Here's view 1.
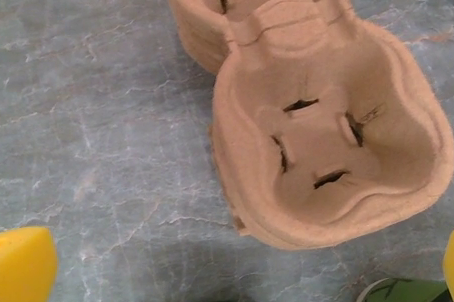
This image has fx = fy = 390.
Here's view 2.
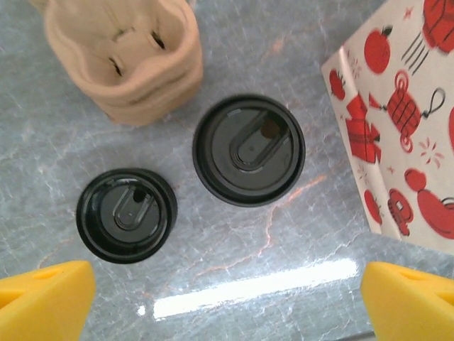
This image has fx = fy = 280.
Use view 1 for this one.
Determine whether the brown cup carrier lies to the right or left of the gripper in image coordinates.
Right
